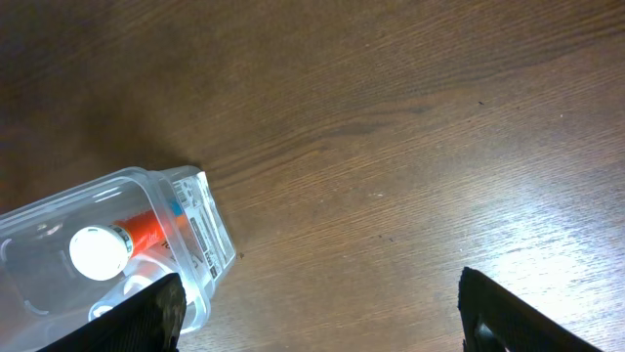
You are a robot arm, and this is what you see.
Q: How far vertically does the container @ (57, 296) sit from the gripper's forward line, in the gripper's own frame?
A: Down 22 centimeters.
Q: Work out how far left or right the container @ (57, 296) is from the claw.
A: Left 31 centimeters.
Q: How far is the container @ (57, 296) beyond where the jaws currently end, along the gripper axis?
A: 21 centimeters.
